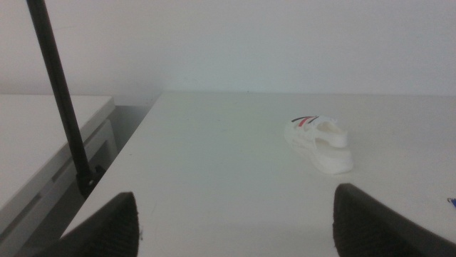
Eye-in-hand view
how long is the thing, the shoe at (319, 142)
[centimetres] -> 10.2 cm
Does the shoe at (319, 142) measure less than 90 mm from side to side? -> yes
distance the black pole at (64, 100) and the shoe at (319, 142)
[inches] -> 13.4 in
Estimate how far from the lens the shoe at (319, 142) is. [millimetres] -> 420 mm
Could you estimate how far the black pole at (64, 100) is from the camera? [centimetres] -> 42.7 cm
